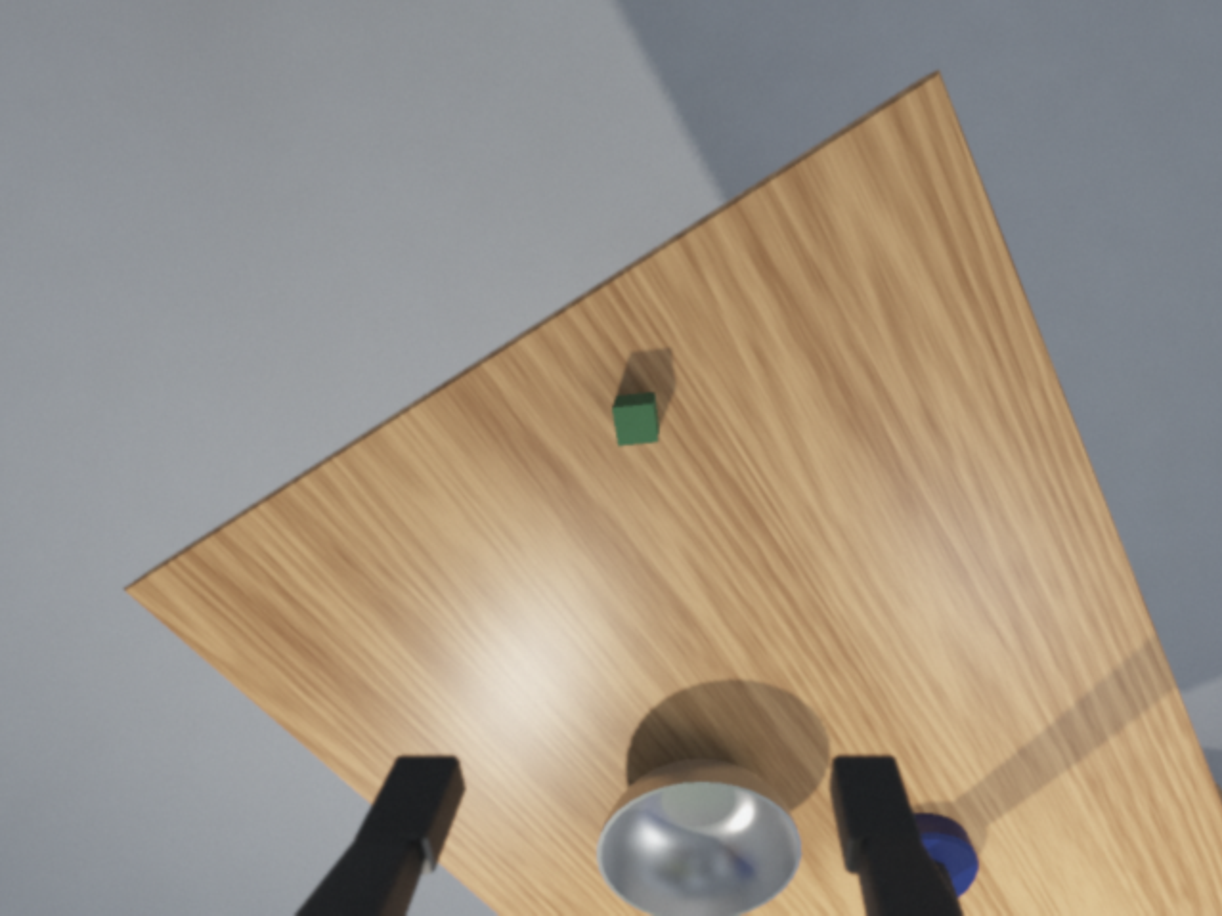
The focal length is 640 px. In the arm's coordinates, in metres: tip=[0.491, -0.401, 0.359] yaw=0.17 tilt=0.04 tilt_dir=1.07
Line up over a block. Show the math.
Block: pixel (635, 419)
Going straight down, the gripper lands at: (675, 362)
Gap right in the image ≈ -0.021 m
Gap up in the image ≈ -0.026 m
Image right, in the arm's axes = (cos(yaw), sin(yaw)) = (cos(0.17), sin(0.17)) = (0.986, 0.169)
Image up, in the arm's axes = (-sin(yaw), cos(yaw)) = (-0.169, 0.986)
Move = gap right · image right + gap up · image up = -0.021 · (0.986, 0.169) + (-0.026) · (-0.169, 0.986) = (-0.016, -0.029) m
New position = tip + move = (0.491, -0.401) + (-0.016, -0.029) = (0.475, -0.430) m
Length of the move = √((-0.016)² + (-0.029)²) = 0.033 m
Lined up already (within 0.02 m)? 0.033 ≥ 0.02, so no
